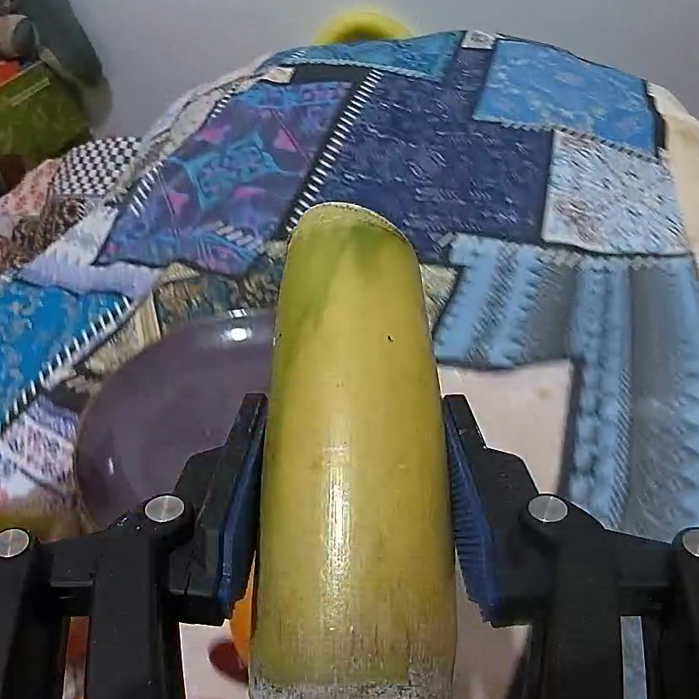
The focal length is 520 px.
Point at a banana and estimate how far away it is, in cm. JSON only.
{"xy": [357, 468], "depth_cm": 8.8}
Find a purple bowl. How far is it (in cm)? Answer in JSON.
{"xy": [163, 401], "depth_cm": 30.3}
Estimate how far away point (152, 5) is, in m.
1.327
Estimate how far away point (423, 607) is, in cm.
7.4
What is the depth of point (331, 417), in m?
0.094
